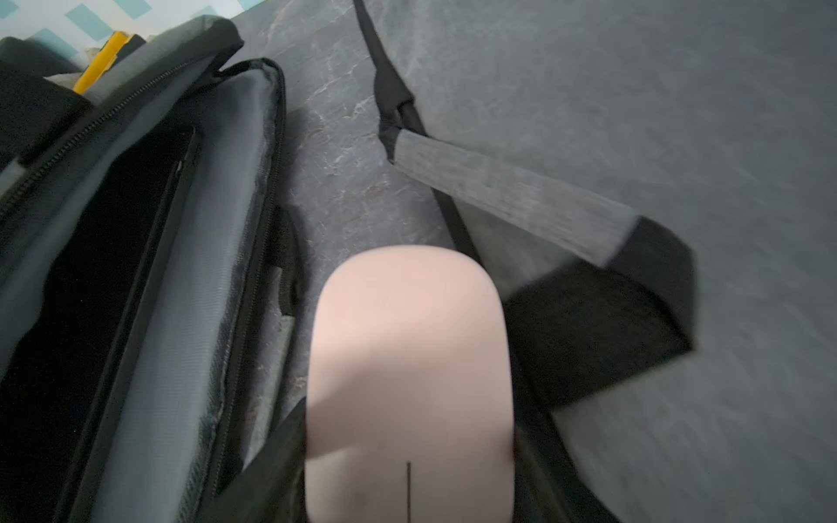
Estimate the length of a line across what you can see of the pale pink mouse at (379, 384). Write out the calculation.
Actual span ≈ 5.9 cm
Edges: (307, 384), (511, 384)
Span in the image = 511 − 307 = 204 px
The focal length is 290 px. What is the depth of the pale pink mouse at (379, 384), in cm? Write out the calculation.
Distance from the camera = focal length × actual span ÷ span in the image = 290 × 5.9 ÷ 204 = 8.4 cm
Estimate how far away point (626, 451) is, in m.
0.090
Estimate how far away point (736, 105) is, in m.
0.102
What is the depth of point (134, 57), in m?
0.166
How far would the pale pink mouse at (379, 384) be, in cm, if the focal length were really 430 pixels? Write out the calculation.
Distance from the camera = focal length × actual span ÷ span in the image = 430 × 5.9 ÷ 204 = 12.4 cm
